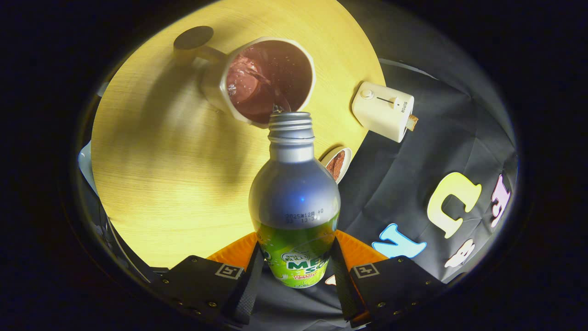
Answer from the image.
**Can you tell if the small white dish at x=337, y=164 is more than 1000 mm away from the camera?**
No.

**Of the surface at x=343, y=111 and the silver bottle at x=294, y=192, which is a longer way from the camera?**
The surface at x=343, y=111.

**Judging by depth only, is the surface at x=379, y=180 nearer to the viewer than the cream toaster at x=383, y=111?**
No.

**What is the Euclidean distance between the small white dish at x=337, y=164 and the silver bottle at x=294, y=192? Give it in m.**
0.48 m.

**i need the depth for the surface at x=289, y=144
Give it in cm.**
8 cm.

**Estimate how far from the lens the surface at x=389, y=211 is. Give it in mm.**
579 mm.

